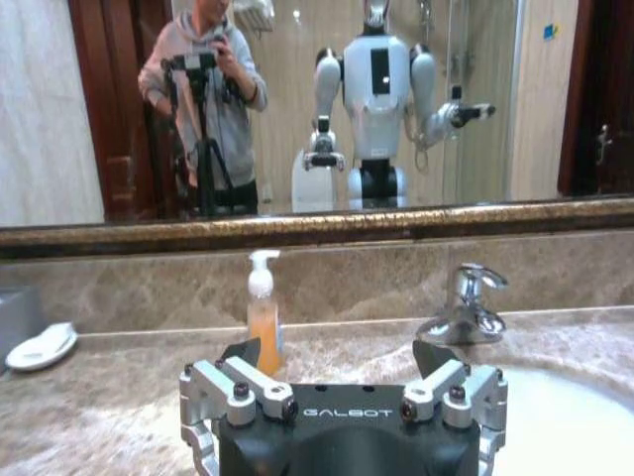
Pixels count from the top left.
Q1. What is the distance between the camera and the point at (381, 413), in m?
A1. roughly 0.110 meters

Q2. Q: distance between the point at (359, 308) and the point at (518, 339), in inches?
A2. roughly 9.3 inches

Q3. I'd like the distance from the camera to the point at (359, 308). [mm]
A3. roughly 525 millimeters

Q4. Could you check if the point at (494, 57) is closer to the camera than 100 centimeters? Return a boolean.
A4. false

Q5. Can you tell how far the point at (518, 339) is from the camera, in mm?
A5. roughly 469 millimeters

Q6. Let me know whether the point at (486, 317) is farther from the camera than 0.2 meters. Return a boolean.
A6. true

